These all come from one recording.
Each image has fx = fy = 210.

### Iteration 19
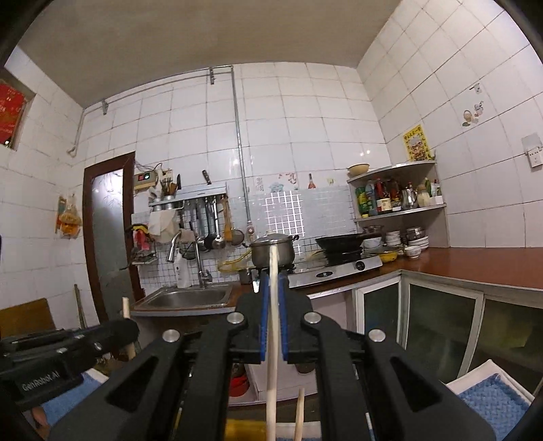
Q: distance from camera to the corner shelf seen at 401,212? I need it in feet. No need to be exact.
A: From the lens, the corner shelf seen at 401,212 is about 4 ft away.
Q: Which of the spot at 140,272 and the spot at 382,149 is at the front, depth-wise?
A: For the spot at 140,272 versus the spot at 382,149, closer to the camera is the spot at 140,272.
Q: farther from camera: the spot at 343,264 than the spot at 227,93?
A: nope

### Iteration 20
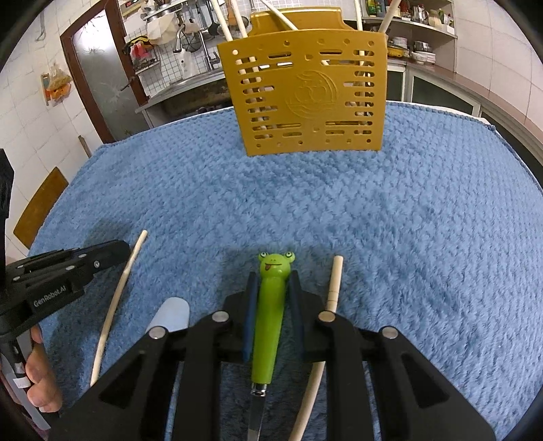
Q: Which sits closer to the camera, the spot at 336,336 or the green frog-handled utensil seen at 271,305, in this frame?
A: Checking the spot at 336,336 against the green frog-handled utensil seen at 271,305, the one with less depth is the spot at 336,336.
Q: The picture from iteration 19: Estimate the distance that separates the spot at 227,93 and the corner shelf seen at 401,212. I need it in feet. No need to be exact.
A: The distance from the spot at 227,93 to the corner shelf seen at 401,212 is 6 ft.
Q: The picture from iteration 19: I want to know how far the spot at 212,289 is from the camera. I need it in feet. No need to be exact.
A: The spot at 212,289 lies at roughly 4 ft from the camera.
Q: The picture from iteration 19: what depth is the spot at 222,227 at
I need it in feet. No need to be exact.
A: Measured from the camera, the spot at 222,227 is 5 ft away.
